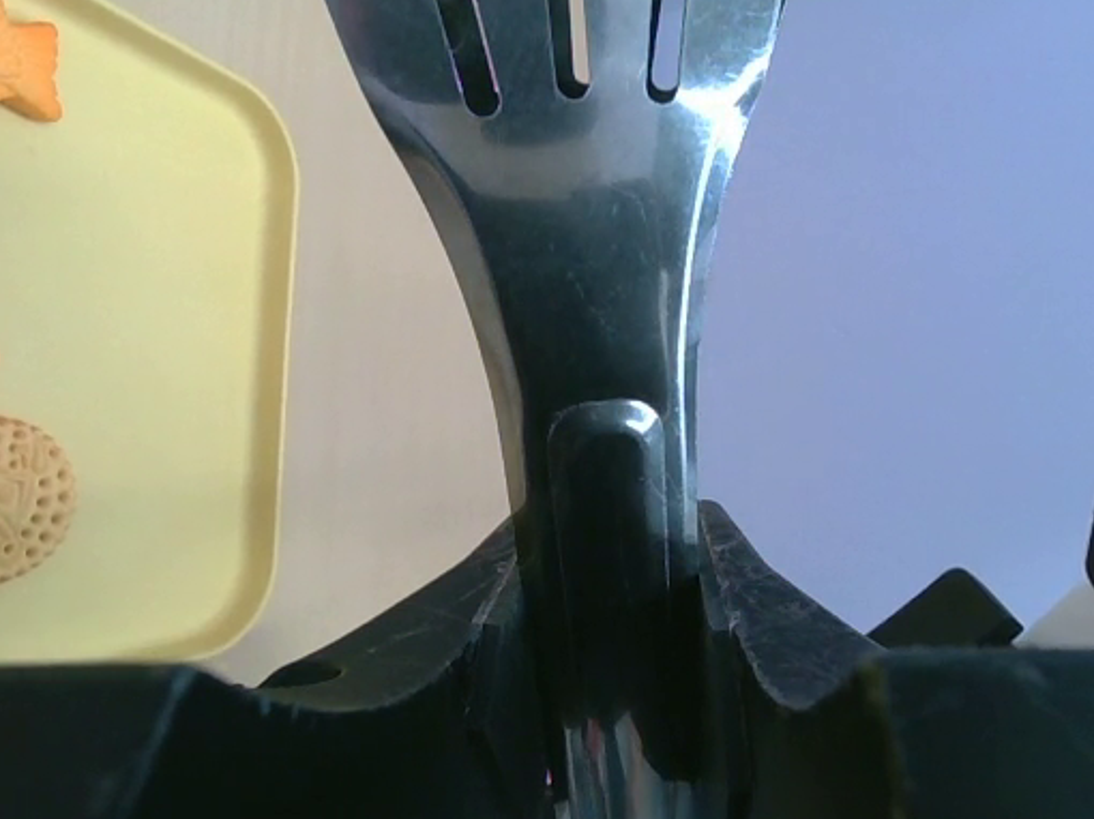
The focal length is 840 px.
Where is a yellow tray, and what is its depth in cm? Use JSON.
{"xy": [129, 226], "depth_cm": 29.0}
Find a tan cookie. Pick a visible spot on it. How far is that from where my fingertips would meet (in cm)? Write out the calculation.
Where the fingertips would meet: at (625, 513), depth ~ 14.9 cm
Tan cookie: at (20, 474), depth ~ 24.7 cm
Ahead = object depth - fingertip depth = 24.7 - 14.9 = 9.8 cm
Right of the fingertips ~ -18.4 cm
Down from the fingertips ~ 0.0 cm
Distance = sqrt(ahead**2 + right**2 + down**2) = sqrt(9.8**2 + (-18.4)**2 + 0.0**2) = 20.8 cm
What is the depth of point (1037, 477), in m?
0.695
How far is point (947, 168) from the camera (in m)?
0.716
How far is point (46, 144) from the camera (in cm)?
26.1
